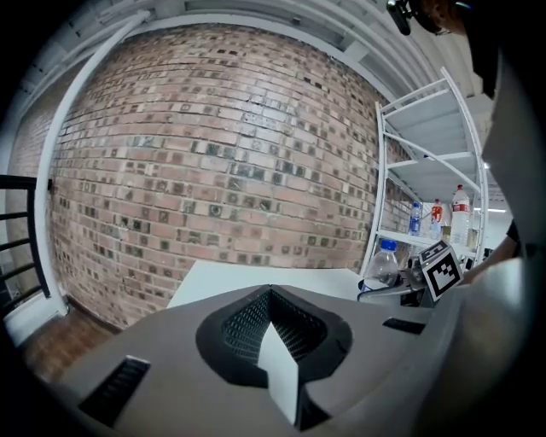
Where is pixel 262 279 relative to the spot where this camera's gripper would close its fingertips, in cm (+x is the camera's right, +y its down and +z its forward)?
(-5.2, 18.6, 34.9)

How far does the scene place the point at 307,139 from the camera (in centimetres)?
57.0

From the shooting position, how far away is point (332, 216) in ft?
2.098

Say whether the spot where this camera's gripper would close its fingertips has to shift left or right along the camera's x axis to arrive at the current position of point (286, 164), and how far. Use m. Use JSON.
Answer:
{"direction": "right", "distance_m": 0.047}

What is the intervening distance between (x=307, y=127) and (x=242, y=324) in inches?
29.29

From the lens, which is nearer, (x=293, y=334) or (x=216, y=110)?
(x=293, y=334)

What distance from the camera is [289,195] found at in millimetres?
567

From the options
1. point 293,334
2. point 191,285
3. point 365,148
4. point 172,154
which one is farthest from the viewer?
point 365,148

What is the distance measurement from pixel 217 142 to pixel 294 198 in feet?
1.347

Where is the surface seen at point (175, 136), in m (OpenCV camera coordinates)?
(-0.419, -0.339, 0.416)

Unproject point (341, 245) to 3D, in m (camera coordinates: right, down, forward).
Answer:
(0.386, 0.165, 0.677)

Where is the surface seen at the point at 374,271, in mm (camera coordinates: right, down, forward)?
(258, 143, 268)

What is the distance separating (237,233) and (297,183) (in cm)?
34.5

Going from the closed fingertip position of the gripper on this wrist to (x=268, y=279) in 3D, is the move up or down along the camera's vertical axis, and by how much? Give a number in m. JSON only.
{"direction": "down", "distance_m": 0.189}

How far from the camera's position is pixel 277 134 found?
53.0cm

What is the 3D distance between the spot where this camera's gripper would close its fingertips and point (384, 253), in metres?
0.340

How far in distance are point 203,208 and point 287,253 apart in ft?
1.357

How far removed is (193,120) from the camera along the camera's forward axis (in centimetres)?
42.8

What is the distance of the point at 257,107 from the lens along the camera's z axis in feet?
1.619

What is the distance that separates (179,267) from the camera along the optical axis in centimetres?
46.3

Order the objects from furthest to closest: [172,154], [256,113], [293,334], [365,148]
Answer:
[365,148]
[256,113]
[172,154]
[293,334]

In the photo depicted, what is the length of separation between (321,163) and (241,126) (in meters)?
0.412

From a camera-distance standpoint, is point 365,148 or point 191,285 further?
point 365,148

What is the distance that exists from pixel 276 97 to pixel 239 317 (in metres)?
0.797

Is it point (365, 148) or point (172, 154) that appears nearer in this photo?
point (172, 154)

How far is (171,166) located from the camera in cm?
42.6

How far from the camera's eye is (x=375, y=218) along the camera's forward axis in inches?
26.51
